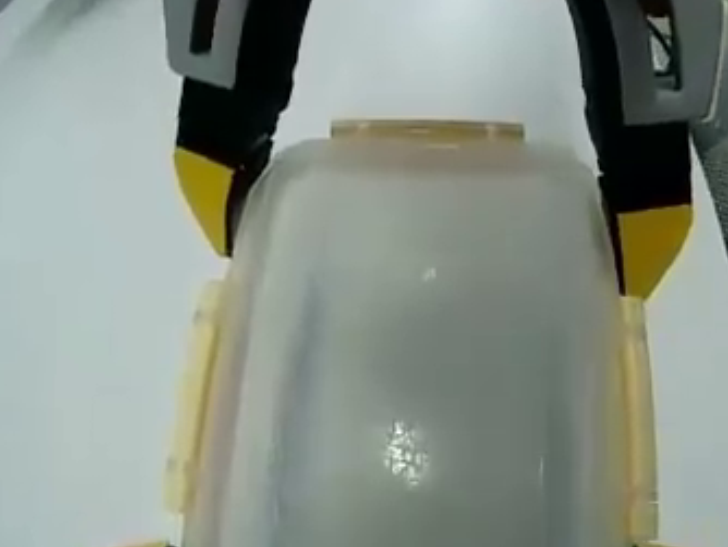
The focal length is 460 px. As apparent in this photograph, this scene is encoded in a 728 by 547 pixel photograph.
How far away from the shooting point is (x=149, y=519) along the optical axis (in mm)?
162

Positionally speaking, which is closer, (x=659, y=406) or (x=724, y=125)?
(x=659, y=406)

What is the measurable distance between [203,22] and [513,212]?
0.114m

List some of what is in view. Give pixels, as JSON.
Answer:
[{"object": "clear plastic container", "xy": [404, 460]}]

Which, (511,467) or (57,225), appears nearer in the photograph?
(511,467)

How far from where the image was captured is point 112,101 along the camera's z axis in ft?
1.044

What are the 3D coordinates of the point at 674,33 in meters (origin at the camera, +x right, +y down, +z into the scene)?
(0.059, -0.052, 0.068)

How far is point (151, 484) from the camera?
170mm

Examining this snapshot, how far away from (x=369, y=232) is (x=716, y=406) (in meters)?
0.164

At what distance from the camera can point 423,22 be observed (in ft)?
0.992

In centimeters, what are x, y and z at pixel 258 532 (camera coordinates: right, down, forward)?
(-3.3, 7.4, 11.7)

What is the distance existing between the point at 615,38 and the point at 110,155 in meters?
0.308

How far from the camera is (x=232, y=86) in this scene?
0.355ft

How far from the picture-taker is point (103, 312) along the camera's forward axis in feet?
0.710

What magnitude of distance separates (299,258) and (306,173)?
0.030 m

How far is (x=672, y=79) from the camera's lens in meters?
0.076

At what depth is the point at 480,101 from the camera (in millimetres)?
251
